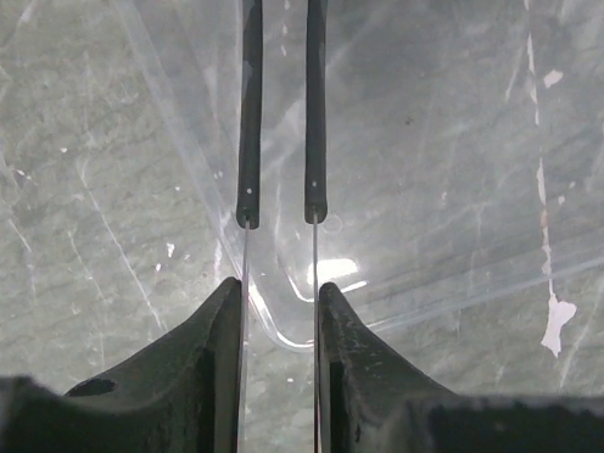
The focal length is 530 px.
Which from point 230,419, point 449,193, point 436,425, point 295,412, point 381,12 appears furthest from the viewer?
point 295,412

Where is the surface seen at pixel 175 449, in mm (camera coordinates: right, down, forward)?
(-17, 30, 70)

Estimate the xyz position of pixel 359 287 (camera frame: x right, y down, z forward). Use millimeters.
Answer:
(31, 33, 281)

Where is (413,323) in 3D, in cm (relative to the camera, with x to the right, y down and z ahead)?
(6.1, 5.3, 28.8)

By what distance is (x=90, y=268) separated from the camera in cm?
28.4

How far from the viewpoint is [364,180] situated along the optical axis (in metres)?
0.26

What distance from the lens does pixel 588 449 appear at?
0.105 feet

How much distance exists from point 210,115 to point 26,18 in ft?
0.31

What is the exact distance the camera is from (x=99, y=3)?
23.8cm

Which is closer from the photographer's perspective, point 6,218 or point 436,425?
point 436,425

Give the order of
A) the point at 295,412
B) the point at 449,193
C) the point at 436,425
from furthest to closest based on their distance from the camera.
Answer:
the point at 295,412, the point at 449,193, the point at 436,425

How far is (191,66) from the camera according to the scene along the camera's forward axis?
0.808 ft

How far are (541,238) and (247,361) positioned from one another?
0.17 meters

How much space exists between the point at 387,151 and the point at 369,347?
17.5 cm

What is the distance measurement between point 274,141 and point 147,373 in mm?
187

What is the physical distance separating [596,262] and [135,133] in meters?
0.24

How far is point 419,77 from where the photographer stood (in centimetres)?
24.4

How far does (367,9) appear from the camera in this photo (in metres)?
0.23

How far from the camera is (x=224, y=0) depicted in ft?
0.78

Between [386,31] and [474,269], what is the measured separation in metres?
0.13

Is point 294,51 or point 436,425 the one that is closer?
point 436,425

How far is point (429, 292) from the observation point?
11.07 inches

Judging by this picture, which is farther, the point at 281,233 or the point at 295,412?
the point at 295,412
